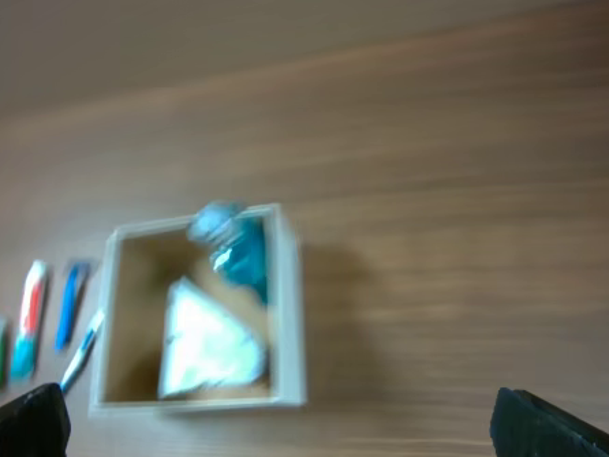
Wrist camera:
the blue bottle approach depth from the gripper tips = 26.8 centimeters
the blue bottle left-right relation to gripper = left
